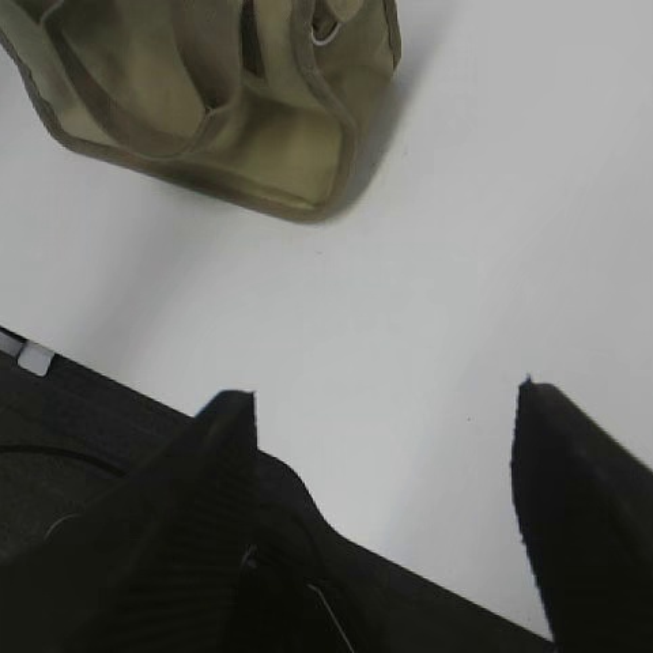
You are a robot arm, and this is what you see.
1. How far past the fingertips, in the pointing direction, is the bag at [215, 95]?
319 millimetres
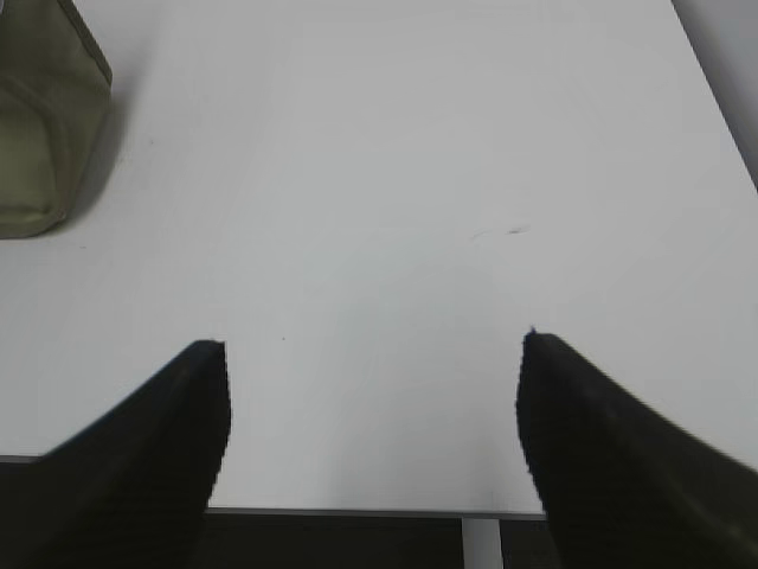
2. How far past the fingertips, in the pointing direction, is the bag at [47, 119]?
268 millimetres
